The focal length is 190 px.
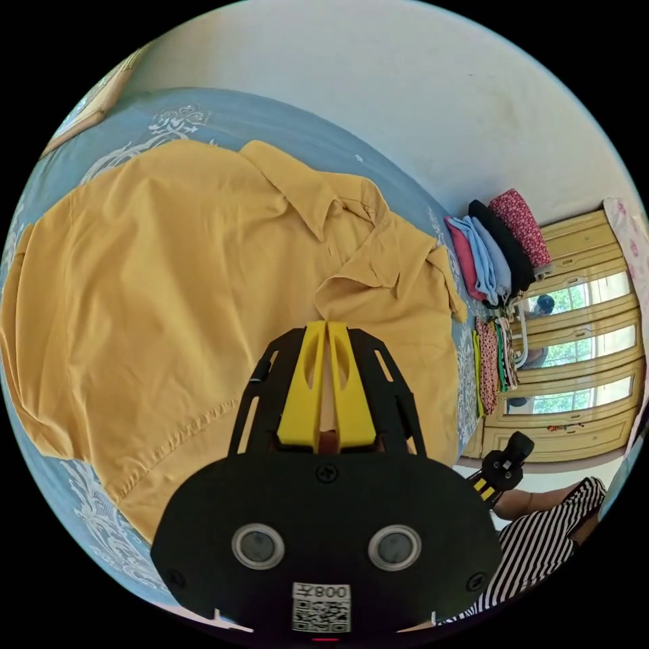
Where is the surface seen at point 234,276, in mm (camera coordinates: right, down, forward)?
(-91, -54, 172)

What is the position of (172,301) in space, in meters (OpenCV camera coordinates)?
(-0.137, -0.027, 0.134)

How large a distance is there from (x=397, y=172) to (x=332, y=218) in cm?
48.9

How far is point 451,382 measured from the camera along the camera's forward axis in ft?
1.350

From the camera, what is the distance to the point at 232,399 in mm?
156

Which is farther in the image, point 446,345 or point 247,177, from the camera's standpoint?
point 446,345

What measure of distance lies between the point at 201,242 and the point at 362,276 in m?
0.209

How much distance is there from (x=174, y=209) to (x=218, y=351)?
0.159m

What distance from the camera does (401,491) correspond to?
0.041 meters

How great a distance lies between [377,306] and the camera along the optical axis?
279 mm

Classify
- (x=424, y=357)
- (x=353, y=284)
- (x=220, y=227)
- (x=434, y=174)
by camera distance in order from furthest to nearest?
1. (x=434, y=174)
2. (x=424, y=357)
3. (x=353, y=284)
4. (x=220, y=227)

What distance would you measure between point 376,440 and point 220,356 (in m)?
0.149

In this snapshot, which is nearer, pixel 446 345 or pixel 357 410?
pixel 357 410

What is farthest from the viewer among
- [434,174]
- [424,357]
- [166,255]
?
[434,174]

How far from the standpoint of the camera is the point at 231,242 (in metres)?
0.172

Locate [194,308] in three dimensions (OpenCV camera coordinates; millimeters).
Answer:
(-119, -20, 146)

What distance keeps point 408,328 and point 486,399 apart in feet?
1.972

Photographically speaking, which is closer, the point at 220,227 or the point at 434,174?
the point at 220,227

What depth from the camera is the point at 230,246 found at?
17.1cm

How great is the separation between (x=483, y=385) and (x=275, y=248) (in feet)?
2.717

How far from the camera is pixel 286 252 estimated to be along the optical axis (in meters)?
0.210

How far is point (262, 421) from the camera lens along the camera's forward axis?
6.6 cm

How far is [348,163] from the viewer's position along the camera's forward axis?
328 millimetres
